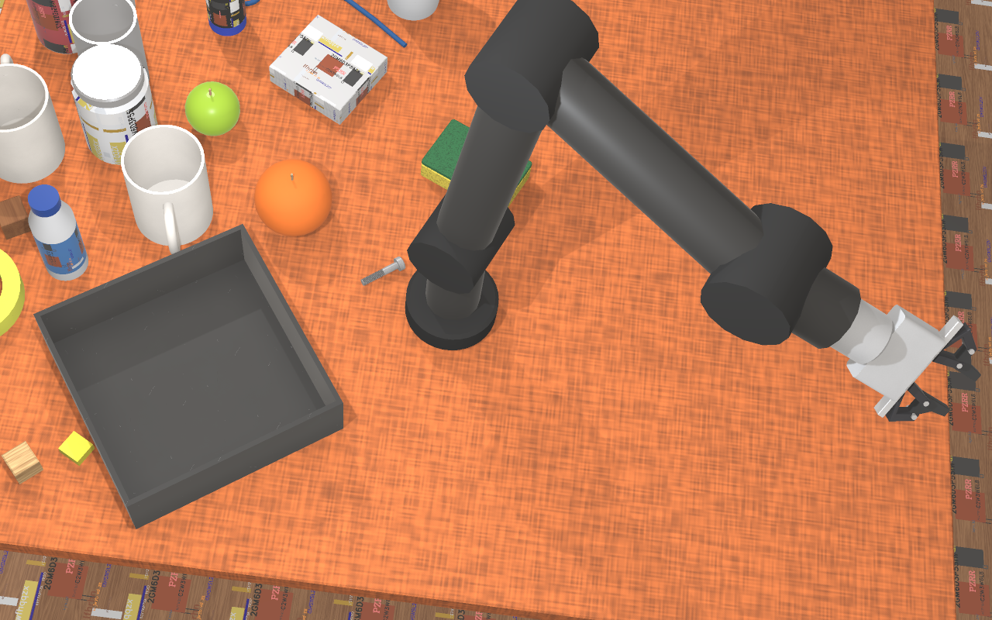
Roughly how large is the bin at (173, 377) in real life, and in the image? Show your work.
Real span: about 23.8 cm
Edges: (84, 421), (296, 319)
Apparent span = sqrt((296 - 84)^2 + (421 - 319)^2) = 235 px
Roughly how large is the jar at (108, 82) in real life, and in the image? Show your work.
Real span: about 10.6 cm
Edges: (98, 45), (126, 142)
Apparent span = sqrt((126 - 98)^2 + (142 - 45)^2) = 101 px
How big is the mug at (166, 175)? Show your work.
Real span: about 13.1 cm
Edges: (153, 125), (184, 243)
Apparent span = sqrt((184 - 153)^2 + (243 - 125)^2) = 122 px
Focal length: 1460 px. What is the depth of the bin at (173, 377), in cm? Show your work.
Distance from the camera = focal length * real span / apparent span = 1460 * 23.8 / 235 = 147.9 cm
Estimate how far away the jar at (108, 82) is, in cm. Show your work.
Distance from the camera = focal length * real span / apparent span = 1460 * 10.6 / 101 = 153.2 cm
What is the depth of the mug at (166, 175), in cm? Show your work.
Distance from the camera = focal length * real span / apparent span = 1460 * 13.1 / 122 = 156.8 cm
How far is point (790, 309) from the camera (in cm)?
109.3
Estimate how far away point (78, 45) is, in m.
1.560
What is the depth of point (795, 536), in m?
1.493
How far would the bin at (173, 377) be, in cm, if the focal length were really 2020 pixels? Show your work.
Distance from the camera = focal length * real span / apparent span = 2020 * 23.8 / 235 = 204.6 cm
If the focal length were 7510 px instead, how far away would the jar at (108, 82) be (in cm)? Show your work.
Distance from the camera = focal length * real span / apparent span = 7510 * 10.6 / 101 = 788.2 cm
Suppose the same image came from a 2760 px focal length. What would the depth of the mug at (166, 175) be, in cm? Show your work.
Distance from the camera = focal length * real span / apparent span = 2760 * 13.1 / 122 = 296.4 cm
